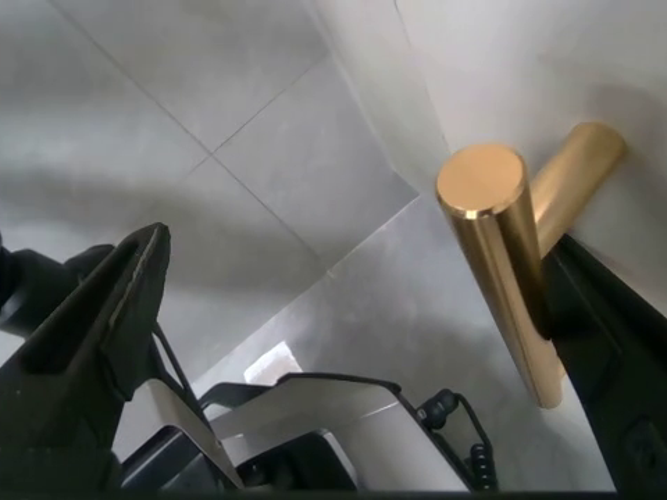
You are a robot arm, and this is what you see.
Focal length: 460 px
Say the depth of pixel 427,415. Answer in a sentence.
The distance from the camera to pixel 427,415 is 66.7 cm.
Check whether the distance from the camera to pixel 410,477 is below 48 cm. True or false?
false
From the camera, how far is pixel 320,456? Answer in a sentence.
The estimated depth of pixel 320,456 from the camera is 63.7 cm.
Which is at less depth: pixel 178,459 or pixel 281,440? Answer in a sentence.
Of pixel 178,459 and pixel 281,440, the camera is closer to pixel 178,459.
